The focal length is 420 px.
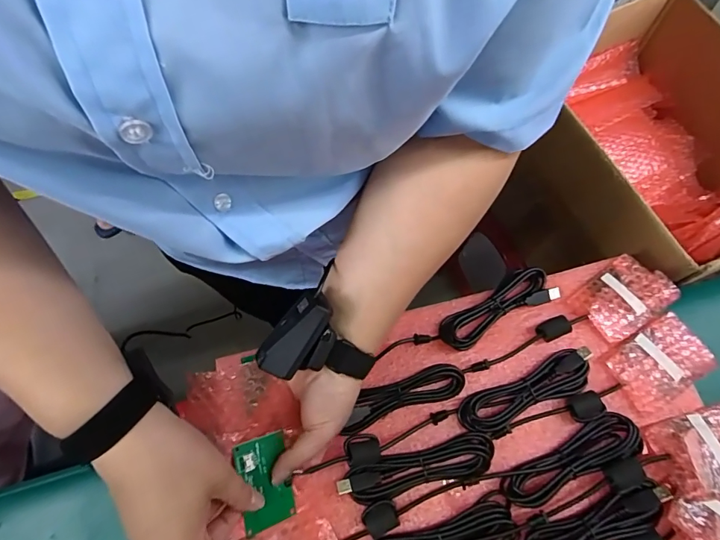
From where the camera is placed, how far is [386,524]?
1.310 feet

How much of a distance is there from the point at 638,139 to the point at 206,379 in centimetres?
72.3

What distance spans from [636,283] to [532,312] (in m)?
0.12

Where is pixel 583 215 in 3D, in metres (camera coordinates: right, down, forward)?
(0.326, -0.080, 0.612)

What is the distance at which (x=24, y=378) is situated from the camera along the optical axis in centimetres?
25.6

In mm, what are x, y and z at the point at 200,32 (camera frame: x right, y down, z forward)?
(-53, -78, 139)

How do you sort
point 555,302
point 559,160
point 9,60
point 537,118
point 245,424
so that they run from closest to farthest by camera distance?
1. point 9,60
2. point 537,118
3. point 245,424
4. point 555,302
5. point 559,160

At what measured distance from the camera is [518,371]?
460 mm

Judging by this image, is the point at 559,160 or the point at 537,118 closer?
the point at 537,118

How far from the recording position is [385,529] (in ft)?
1.31

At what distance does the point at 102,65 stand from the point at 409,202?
204mm

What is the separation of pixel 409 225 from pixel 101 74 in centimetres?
20.8

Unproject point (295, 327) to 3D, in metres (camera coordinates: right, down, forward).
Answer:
(-0.049, 0.045, 0.323)

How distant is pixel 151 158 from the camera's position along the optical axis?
0.600ft

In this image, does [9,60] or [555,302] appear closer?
[9,60]

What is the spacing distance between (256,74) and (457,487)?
41.8 centimetres

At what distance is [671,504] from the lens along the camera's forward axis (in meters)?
0.39

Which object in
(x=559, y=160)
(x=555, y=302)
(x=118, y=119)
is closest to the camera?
(x=118, y=119)

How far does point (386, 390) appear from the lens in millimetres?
443

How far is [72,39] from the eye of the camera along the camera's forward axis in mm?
136

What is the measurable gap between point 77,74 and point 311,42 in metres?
0.08

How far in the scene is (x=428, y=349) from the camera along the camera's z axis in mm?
475
